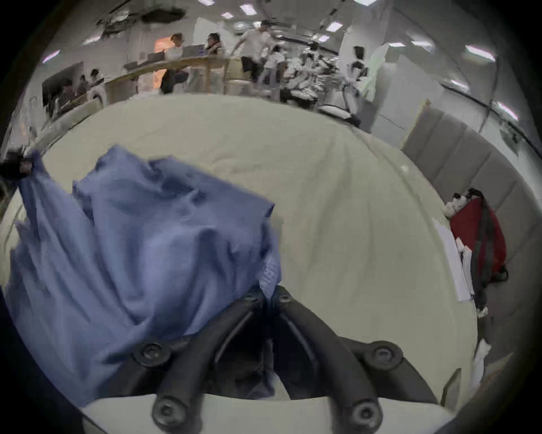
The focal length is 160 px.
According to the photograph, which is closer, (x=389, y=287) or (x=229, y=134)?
(x=389, y=287)

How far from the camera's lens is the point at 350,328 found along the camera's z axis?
0.118m

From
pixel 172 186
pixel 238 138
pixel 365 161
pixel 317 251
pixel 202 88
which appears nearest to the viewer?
pixel 172 186

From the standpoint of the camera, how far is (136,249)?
9.2 centimetres

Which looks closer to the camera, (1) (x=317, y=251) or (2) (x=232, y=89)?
(1) (x=317, y=251)

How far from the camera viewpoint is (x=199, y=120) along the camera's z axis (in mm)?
348

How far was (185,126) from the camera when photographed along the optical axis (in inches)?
12.27

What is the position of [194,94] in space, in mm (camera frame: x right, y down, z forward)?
(-395, -628, 607)

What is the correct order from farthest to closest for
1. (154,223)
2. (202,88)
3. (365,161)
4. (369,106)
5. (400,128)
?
(369,106) → (400,128) → (202,88) → (365,161) → (154,223)

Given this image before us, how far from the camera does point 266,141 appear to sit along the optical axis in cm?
31.3

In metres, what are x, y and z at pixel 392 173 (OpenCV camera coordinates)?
(0.356, -0.127, 0.374)

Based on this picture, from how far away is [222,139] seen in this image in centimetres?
28.8

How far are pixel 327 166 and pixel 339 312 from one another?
0.259 m

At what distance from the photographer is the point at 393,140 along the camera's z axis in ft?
6.771

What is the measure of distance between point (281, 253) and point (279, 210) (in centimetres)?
5.7

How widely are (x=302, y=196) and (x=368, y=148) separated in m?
0.452

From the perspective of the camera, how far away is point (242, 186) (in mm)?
209

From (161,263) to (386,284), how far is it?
0.229 m

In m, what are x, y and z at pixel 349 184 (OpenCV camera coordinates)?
(0.143, -0.060, 0.270)

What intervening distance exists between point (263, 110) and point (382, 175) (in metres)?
0.438

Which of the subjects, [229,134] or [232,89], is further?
[232,89]

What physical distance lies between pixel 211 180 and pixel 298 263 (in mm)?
119

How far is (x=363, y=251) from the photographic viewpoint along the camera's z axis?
17.8 centimetres
